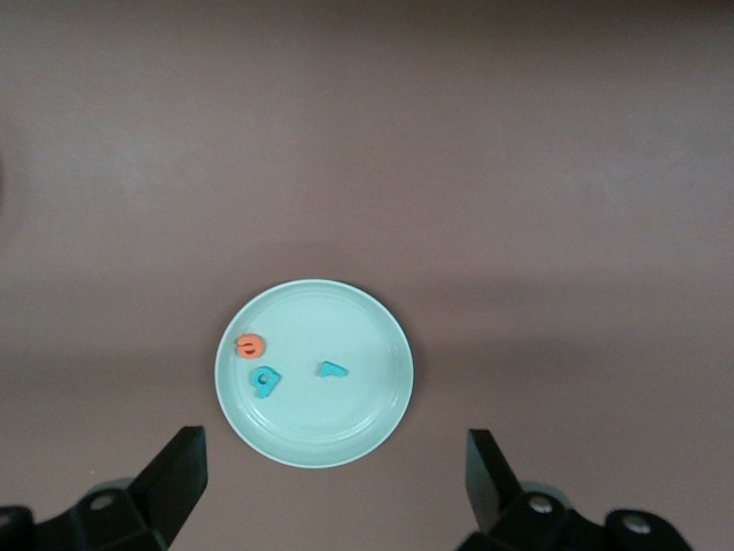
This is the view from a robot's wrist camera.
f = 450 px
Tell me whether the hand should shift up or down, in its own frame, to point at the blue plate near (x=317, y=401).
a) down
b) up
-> a
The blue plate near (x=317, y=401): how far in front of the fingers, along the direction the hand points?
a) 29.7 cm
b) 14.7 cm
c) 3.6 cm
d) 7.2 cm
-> a
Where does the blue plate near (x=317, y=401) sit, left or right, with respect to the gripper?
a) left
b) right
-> a
